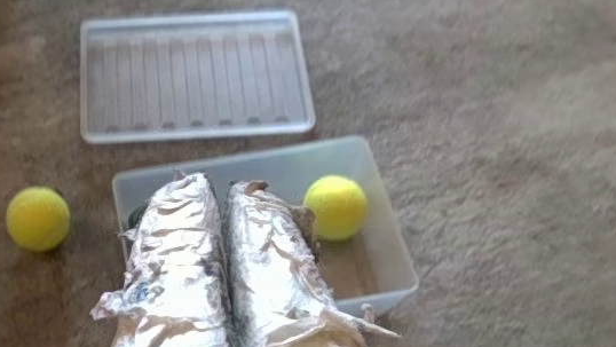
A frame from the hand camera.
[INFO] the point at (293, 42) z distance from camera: 94.8 centimeters
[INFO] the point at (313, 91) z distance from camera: 91.5 centimeters
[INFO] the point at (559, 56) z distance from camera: 100.1 centimeters
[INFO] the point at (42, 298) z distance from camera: 72.0 centimeters
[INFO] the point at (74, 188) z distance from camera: 79.5 centimeters
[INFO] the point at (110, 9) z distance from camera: 94.4 centimeters
